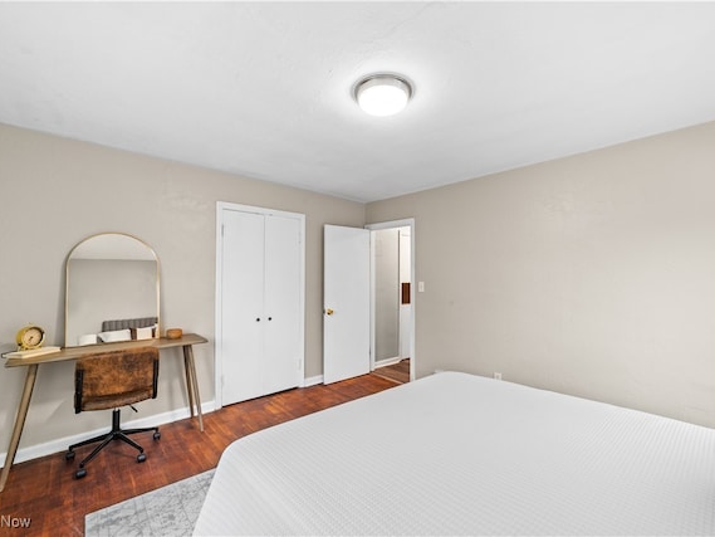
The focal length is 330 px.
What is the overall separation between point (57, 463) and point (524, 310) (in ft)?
12.7

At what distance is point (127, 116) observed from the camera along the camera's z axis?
85.9 inches

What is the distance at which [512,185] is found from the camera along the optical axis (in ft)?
10.4

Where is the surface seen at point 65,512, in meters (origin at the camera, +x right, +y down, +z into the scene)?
(-1.62, 1.36, 1.86)

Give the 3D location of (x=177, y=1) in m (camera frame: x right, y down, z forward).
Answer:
(-0.68, -1.02, 1.27)

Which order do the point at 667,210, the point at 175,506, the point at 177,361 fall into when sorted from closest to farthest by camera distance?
the point at 175,506, the point at 667,210, the point at 177,361

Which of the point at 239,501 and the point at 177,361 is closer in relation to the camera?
the point at 239,501

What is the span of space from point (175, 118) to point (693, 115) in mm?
3398

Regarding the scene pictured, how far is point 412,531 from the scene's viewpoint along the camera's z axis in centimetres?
91

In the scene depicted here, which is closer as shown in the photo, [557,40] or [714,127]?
[557,40]

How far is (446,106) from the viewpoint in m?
2.03

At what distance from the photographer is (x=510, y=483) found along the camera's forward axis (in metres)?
1.12

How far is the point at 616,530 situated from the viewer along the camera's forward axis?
0.91 meters

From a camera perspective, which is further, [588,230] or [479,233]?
[479,233]

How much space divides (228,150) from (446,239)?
2.37 metres

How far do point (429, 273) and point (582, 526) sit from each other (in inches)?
119

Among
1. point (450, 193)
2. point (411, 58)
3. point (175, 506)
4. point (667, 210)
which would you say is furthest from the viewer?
point (450, 193)

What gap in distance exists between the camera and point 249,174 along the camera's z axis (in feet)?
11.2

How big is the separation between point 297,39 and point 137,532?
2.52 metres

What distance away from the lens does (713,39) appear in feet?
4.69

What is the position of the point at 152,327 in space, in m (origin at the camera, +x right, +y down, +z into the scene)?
(-1.78, 0.51, 2.89)

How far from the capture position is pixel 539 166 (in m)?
2.99

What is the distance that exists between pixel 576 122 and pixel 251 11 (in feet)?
6.94
